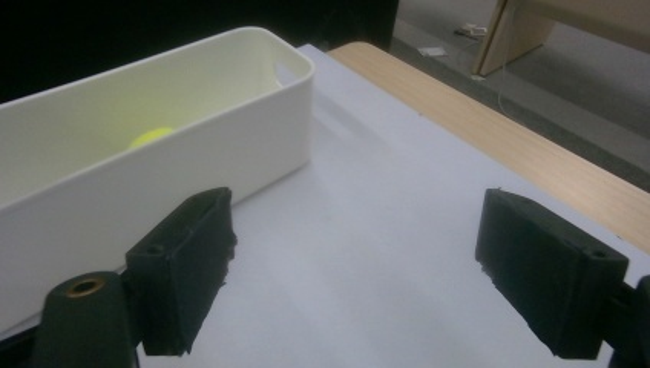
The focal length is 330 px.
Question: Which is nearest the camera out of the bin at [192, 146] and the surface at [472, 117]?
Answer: The bin at [192, 146].

